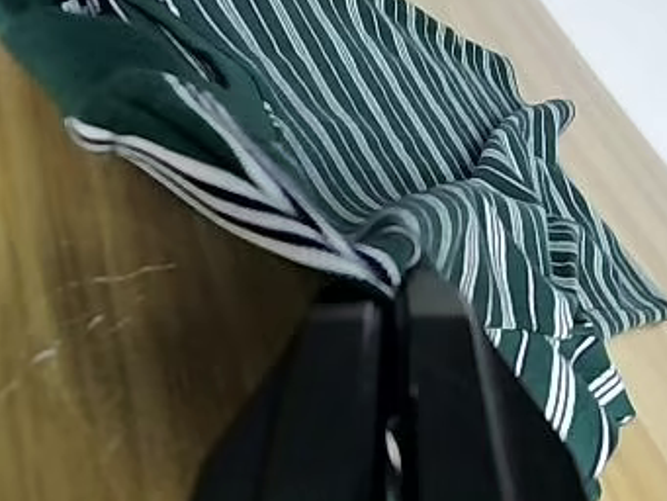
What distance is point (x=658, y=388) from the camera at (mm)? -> 334 millimeters
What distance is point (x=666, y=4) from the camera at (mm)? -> 544 millimeters
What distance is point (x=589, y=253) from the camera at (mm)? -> 335 millimeters
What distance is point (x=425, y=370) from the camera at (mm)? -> 68 millimeters
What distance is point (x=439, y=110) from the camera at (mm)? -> 331 millimeters
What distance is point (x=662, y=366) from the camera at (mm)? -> 353 millimeters
